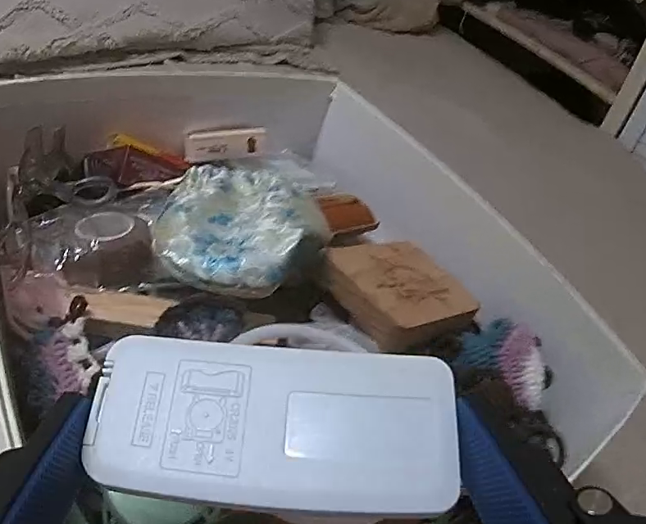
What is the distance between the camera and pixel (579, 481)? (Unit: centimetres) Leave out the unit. 30.0
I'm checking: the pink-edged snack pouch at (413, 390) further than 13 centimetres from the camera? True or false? no pink-edged snack pouch in this image
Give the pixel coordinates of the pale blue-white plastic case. (274, 431)
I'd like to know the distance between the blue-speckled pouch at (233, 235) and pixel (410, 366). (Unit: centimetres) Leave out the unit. 13.6
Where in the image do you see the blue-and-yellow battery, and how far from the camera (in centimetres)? not in view
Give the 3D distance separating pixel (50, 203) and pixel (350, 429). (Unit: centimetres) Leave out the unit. 20.9
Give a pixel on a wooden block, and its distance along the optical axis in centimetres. (405, 292), 25.0 centimetres
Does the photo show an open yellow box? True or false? false
